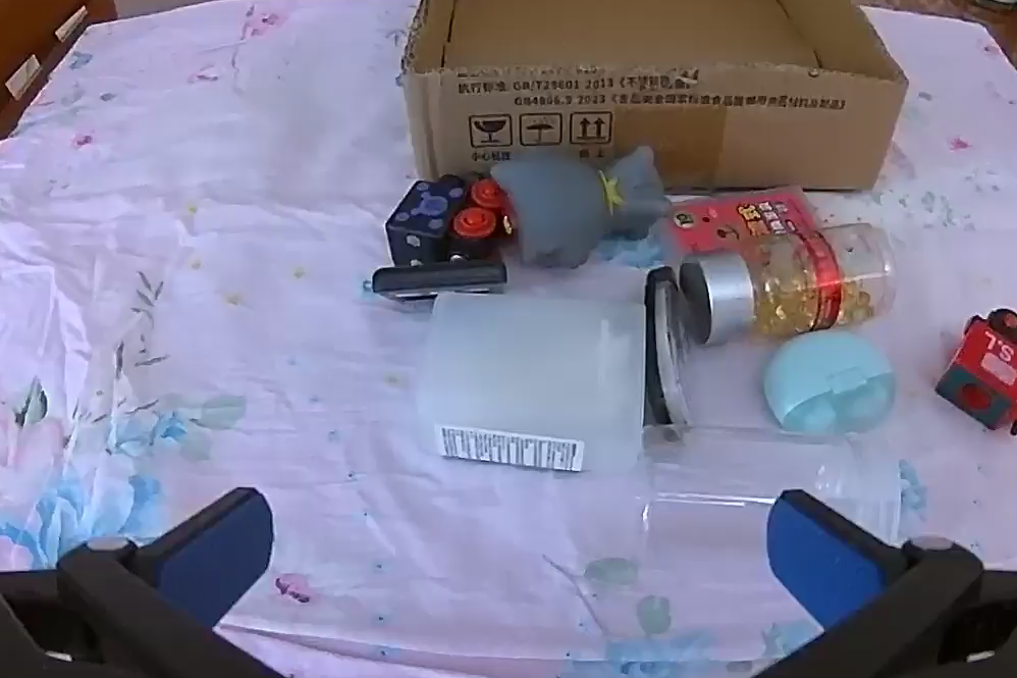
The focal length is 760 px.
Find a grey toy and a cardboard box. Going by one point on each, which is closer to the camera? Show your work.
Grey toy: at (567, 203), depth ≈ 33.4 cm
Cardboard box: at (583, 29), depth ≈ 48.3 cm
Compare the depths: 33.4 < 48.3
Closer: grey toy
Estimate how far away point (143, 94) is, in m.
0.462
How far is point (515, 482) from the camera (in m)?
0.287
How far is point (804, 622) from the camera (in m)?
0.247
